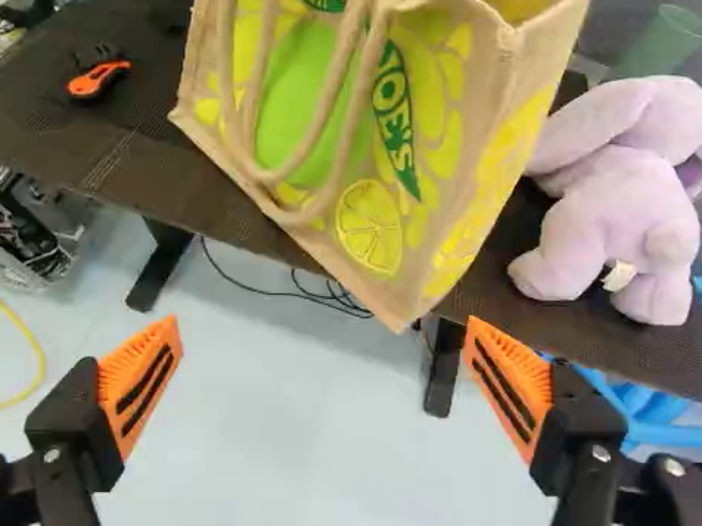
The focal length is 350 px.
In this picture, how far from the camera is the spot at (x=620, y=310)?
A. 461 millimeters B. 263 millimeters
A
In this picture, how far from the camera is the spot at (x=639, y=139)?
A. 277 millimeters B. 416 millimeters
B
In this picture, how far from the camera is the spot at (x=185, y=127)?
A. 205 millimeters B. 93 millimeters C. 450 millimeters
C
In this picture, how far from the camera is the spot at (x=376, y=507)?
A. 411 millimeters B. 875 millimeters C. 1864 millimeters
B
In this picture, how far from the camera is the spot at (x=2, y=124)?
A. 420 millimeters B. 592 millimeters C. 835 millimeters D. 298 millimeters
A
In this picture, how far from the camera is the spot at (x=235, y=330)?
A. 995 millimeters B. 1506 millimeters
A
